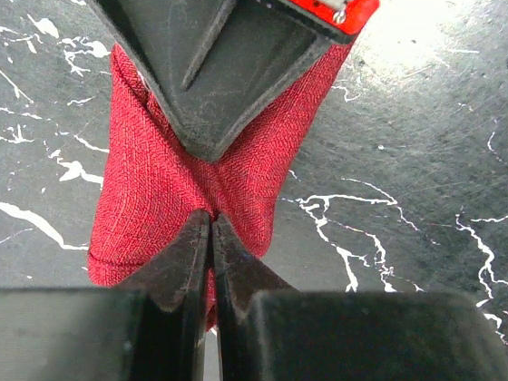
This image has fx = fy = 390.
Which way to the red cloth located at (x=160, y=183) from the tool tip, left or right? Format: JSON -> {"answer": "left"}
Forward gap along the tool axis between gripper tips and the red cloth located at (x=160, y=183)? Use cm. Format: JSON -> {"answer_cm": 0.7}
